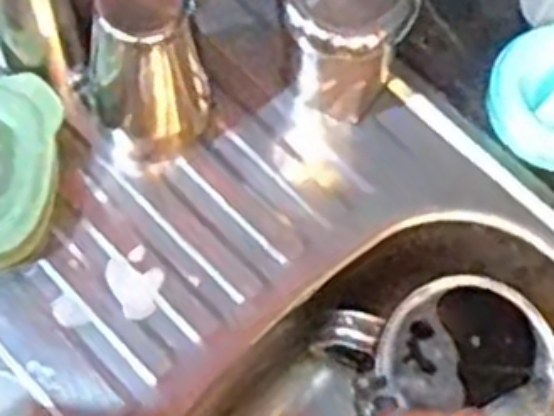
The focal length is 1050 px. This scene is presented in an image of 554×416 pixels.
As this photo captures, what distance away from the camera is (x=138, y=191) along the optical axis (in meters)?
0.762

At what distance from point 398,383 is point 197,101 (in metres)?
0.233

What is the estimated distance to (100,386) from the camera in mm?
674

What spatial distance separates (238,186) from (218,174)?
0.75 inches

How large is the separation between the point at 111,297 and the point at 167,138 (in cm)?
11.4

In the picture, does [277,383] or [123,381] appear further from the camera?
[277,383]

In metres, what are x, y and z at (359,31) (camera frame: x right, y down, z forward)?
(0.051, -0.110, 0.664)

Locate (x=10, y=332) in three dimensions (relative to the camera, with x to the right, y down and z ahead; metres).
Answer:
(-0.175, 0.082, 0.677)

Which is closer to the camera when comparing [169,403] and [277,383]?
[169,403]

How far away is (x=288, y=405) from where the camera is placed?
0.770 metres

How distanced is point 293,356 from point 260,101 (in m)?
0.186

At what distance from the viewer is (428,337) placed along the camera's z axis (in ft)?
2.298

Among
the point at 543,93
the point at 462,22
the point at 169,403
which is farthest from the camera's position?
the point at 462,22

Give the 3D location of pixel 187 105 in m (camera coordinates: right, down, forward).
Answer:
(-0.060, -0.069, 0.705)

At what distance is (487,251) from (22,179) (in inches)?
12.84

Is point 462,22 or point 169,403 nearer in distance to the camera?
point 169,403

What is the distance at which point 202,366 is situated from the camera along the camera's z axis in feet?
2.225

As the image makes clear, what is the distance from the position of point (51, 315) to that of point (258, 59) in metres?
0.232

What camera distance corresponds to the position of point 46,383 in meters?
0.674

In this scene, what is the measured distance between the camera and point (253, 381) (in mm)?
746

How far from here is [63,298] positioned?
68.6cm

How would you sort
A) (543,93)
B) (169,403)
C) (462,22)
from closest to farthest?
(169,403)
(543,93)
(462,22)

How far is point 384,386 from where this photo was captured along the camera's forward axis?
0.683 metres
